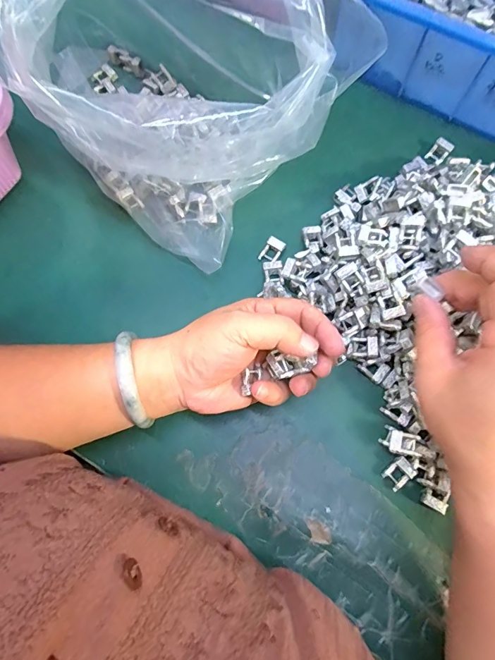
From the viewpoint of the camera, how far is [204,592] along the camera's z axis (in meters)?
0.19

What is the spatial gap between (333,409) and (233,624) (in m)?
0.17

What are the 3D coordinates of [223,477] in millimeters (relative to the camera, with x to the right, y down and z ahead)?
(-18, 112, 303)

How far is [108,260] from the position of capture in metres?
0.36

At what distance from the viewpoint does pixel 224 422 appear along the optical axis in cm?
31.5

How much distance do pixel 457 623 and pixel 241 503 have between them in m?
0.15

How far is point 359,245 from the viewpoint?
0.31 m

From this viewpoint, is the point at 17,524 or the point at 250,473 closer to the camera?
the point at 17,524

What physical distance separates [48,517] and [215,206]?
27.1 centimetres

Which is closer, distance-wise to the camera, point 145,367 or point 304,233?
point 145,367

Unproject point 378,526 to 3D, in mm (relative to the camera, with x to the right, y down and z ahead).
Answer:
(97, 145, 293)

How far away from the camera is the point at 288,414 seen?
0.32 meters

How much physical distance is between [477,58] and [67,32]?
378 millimetres

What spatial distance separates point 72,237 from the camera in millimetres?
358

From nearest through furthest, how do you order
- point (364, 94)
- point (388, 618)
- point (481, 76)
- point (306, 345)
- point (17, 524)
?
1. point (17, 524)
2. point (306, 345)
3. point (388, 618)
4. point (481, 76)
5. point (364, 94)

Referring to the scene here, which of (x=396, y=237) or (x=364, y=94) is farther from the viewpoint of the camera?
(x=364, y=94)

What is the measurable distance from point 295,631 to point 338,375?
17.9 centimetres

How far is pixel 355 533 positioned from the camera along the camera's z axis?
291 mm

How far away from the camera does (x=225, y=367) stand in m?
0.24

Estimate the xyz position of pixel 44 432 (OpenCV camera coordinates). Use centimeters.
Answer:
(-13.1, 6.6, 25.6)

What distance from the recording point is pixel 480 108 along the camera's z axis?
366mm

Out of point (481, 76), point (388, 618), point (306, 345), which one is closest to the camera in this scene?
point (306, 345)

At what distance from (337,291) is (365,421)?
0.11 metres
